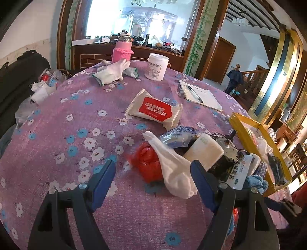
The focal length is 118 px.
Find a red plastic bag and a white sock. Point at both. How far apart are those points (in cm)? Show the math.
Red plastic bag: at (148, 159), depth ~ 16.1 cm
White sock: at (172, 163), depth ~ 14.4 cm
Gap in the image plane ~ 3.2 cm
Depth gap = 16.1 - 14.4 = 1.7 cm
Straight-line distance = sqrt(gap in the image plane**2 + depth gap**2) = sqrt(3.2**2 + 1.7**2) = 3.6 cm
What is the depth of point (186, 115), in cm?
32.0
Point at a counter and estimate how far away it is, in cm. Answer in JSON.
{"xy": [57, 119], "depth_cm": 19.8}
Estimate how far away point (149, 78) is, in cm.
46.7
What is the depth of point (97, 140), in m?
0.194
